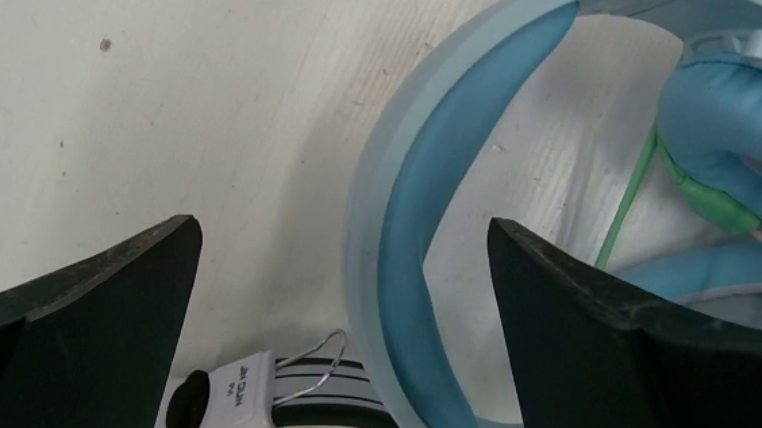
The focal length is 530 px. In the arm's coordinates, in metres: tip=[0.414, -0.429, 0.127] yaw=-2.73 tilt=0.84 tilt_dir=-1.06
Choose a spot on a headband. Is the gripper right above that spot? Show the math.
Headband: pixel (411, 180)
Spot straight below the gripper: (341, 230)
Gap right in the image ≈ 0.021 m
Gap up in the image ≈ 0.015 m
Image right, in the arm's axes = (cos(yaw), sin(yaw)) = (cos(-2.73), sin(-2.73)) = (-0.916, -0.400)
Image up, in the arm's axes = (-sin(yaw), cos(yaw)) = (0.400, -0.916)
Move = gap right × image right + gap up × image up = 0.021 × (-0.916, -0.400) + 0.015 × (0.400, -0.916) = (-0.013, -0.022) m
Goal = tip + move = (0.414, -0.429) + (-0.013, -0.022) = (0.401, -0.451) m
Length of the move = √((-0.013)² + (-0.022)²) = 0.026 m
Lined up (within 0.02 m)? 0.026 ≥ 0.02, so no
